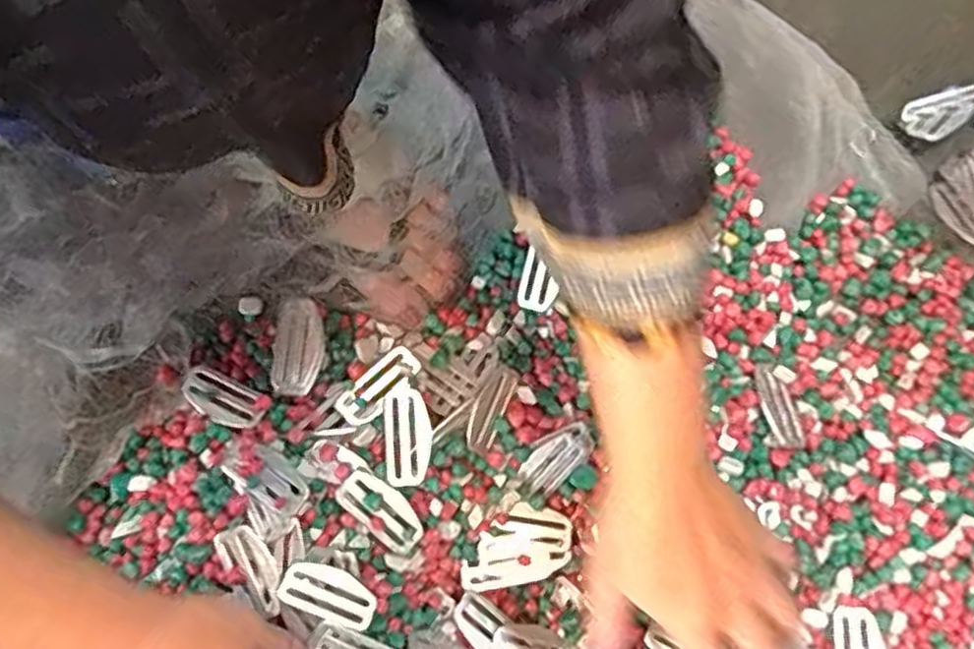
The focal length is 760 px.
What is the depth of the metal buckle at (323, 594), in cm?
46.4
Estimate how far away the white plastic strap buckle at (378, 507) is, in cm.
47.3
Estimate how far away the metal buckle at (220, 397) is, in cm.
49.9
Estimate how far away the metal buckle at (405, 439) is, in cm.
47.7
